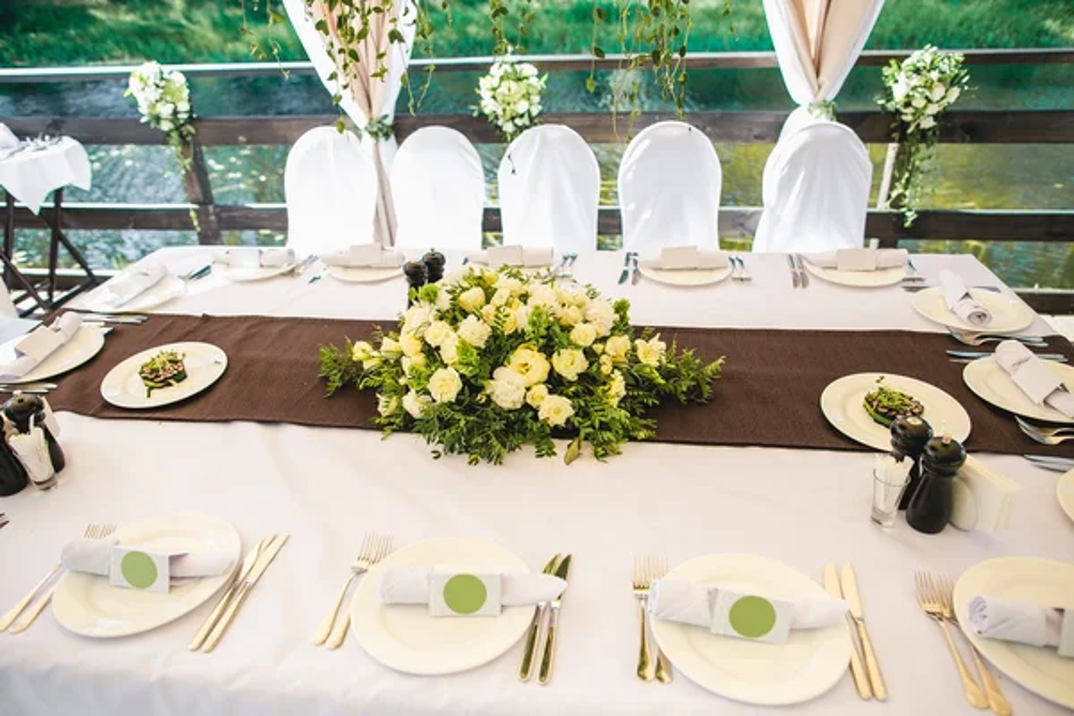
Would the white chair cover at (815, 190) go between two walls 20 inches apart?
yes
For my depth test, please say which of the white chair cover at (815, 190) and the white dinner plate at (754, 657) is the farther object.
the white chair cover
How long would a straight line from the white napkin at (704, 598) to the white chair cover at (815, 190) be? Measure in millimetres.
1803 millimetres
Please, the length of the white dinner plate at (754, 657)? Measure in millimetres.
254 millimetres
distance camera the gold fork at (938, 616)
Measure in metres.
1.182 metres
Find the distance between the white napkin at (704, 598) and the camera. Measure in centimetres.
117.0 centimetres
